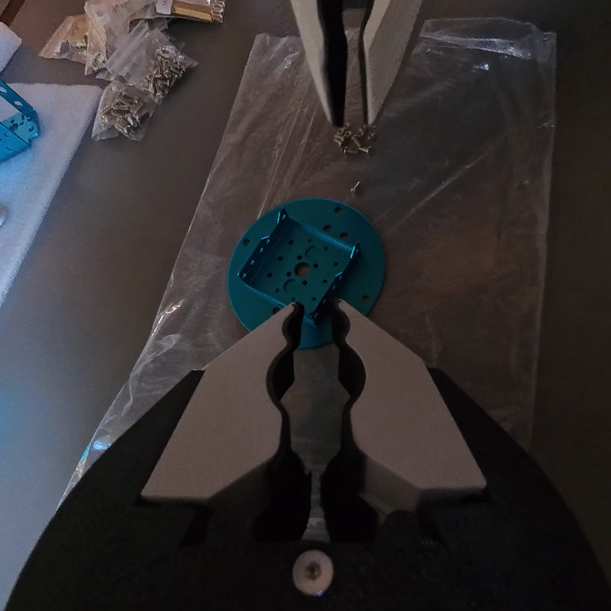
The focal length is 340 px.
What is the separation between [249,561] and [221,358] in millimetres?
58

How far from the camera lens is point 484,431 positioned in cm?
7.3

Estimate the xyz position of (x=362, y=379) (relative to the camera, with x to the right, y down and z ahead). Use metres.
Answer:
(0.016, 0.021, 0.090)

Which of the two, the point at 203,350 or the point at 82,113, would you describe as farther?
the point at 82,113

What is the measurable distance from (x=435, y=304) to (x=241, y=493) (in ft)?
0.387

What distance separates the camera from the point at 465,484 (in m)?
0.061

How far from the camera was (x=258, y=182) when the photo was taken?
19.8 centimetres

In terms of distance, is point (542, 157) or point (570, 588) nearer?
point (570, 588)

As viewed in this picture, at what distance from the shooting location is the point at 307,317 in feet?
0.516

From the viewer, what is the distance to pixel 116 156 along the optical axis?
235 millimetres

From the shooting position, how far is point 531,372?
0.131 metres

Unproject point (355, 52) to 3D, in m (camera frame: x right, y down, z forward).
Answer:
(0.030, -0.146, 0.212)

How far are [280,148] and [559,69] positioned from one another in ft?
0.477

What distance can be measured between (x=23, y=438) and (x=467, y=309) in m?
0.233

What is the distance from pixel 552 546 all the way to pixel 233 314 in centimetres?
15.0

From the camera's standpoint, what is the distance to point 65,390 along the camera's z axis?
0.184m

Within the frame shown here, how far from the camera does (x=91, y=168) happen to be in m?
0.238

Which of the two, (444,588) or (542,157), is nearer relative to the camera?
(444,588)

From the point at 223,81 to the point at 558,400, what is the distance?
0.256 m

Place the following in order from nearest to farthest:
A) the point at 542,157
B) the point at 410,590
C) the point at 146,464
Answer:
the point at 410,590 → the point at 146,464 → the point at 542,157

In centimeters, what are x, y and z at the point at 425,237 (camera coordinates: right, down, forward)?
(5.7, -3.1, 16.2)

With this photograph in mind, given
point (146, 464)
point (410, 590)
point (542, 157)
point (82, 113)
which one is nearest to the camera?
point (410, 590)

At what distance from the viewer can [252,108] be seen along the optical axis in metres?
0.218
